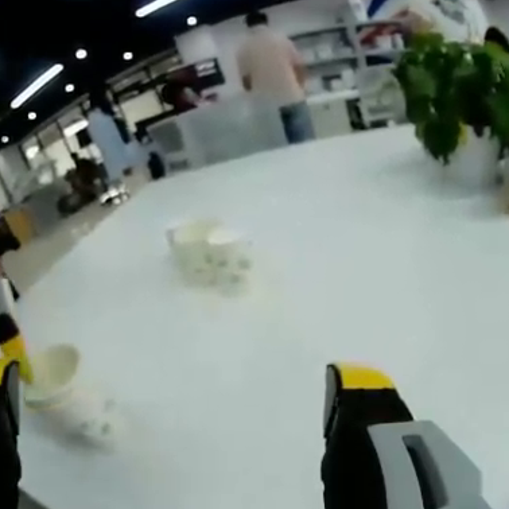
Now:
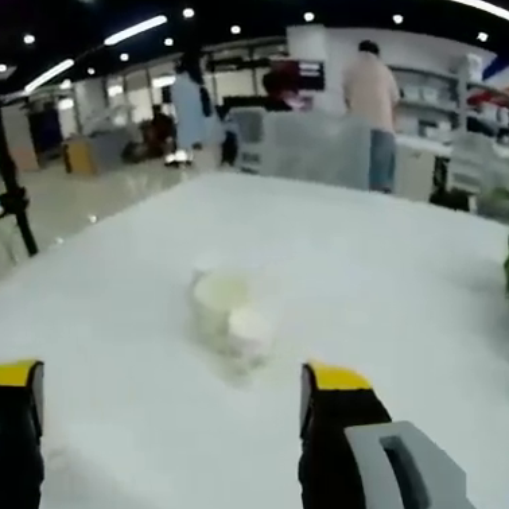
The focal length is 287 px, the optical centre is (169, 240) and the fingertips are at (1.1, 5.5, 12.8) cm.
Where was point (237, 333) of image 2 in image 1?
[217, 242]
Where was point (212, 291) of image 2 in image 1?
[187, 232]
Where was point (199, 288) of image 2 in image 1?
[177, 236]
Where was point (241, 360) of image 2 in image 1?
[229, 266]
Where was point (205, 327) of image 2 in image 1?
[191, 266]
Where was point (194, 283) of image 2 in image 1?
[171, 238]
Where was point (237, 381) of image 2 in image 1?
[232, 291]
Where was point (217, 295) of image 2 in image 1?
[192, 233]
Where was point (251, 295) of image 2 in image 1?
[220, 225]
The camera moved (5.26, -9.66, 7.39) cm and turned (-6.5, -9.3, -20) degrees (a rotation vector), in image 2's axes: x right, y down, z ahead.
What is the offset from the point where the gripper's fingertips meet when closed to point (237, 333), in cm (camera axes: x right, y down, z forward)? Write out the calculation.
In image 1: (217, 242)
Lens distortion: small
With the camera's turn undone = (217, 242) rotated by (6.5, 9.3, 20) degrees = (268, 235)
Parallax in y = 235 - 333 = -98 px
Pixels from centre = 235 - 240 = -5 px
Depth = (focal length · move down - pixels from centre · move ahead) / parallax = (287 · (-9.66) - (-5) · 7.39) / (-98) = (-2772.42 - (-36.95)) / (-98) = -2735.47 / (-98) = 27.9 cm
Right of the camera ≈ 7.1 cm
Down from the camera ≈ 9.6 cm
From the fingertips = (right, down, depth) - fingertips = (7.1, 9.6, 27.9) - (1.1, 5.5, 12.8) = (6.0, 4.1, 15.1) cm
Would the fingertips close on that exact spot? no
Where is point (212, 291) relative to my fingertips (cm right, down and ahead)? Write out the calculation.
In image 1: (187, 232)
Lens distortion: small
With the camera's turn undone = (187, 232) rotated by (6.5, 9.3, 20) degrees = (242, 214)
Parallax in y = 214 - 291 = -77 px
Pixels from centre = 214 - 240 = -26 px
Depth = (focal length · move down - pixels from centre · move ahead) / parallax = (287 · (-9.66) - (-26) · 7.39) / (-77) = (-2772.42 - (-192.14)) / (-77) = -2580.28 / (-77) = 33.5 cm
Right of the camera ≈ 5.1 cm
Down from the camera ≈ 6.1 cm
From the fingertips = (right, down, depth) - fingertips = (5.1, 6.1, 33.5) - (1.1, 5.5, 12.8) = (4.0, 0.6, 20.7) cm
Would the fingertips close on that exact spot? no
